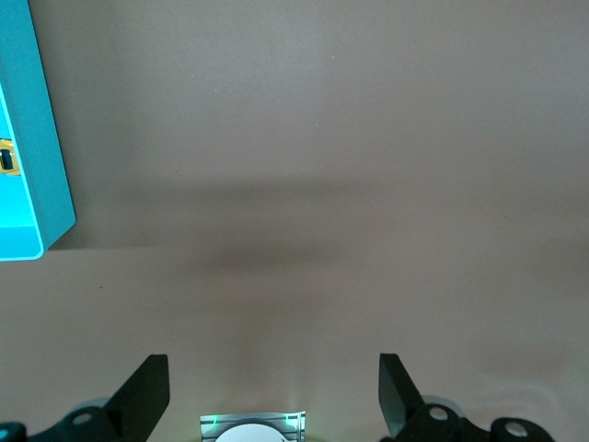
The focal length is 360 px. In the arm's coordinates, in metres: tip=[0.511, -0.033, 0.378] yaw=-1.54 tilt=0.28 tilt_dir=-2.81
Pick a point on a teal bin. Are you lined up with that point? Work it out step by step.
Teal bin: at (38, 215)
Spot straight below the gripper: (267, 178)
Gap right in the image ~ -0.272 m
Gap up in the image ~ -0.014 m
Image right, in the arm's axes = (cos(yaw), sin(yaw)) = (cos(-1.54), sin(-1.54)) = (0.031, -1.000)
Image up, in the arm's axes = (-sin(yaw), cos(yaw)) = (1.000, 0.031)
Move = gap right * image right + gap up * image up = -0.272 * (0.031, -1.000) + (-0.014) * (1.000, 0.031) = (-0.022, 0.272) m
New position = tip + move = (0.511, -0.033) + (-0.022, 0.272) = (0.489, 0.239) m
Distance to move = sqrt((-0.022)**2 + 0.272**2) = 0.273 m
Lined up (within 0.02 m)? 0.273 >= 0.02, so no
